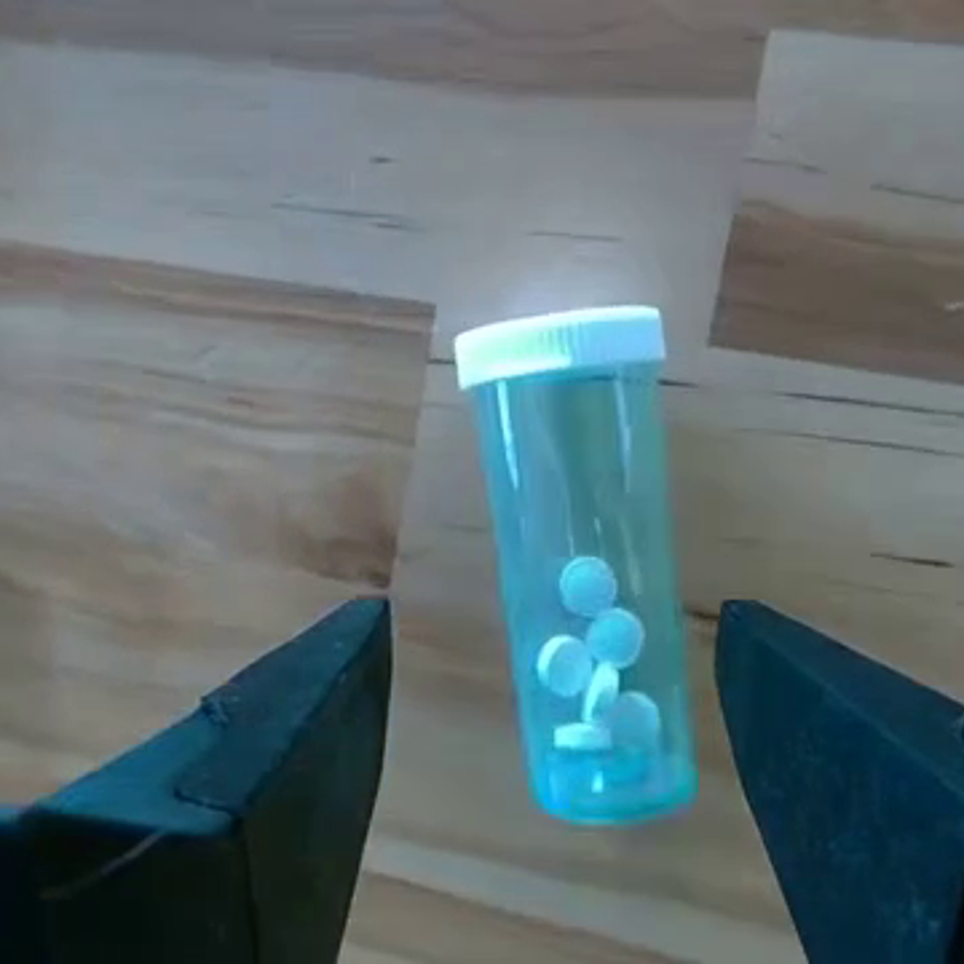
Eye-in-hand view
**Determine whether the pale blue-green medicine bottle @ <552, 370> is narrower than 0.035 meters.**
yes

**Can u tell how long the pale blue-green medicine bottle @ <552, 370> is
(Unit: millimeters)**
About 66 millimeters, I think.

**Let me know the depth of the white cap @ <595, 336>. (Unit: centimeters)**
10.7 centimeters from the camera.

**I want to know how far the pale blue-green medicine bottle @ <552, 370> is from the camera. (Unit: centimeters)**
10.9 centimeters, roughly.

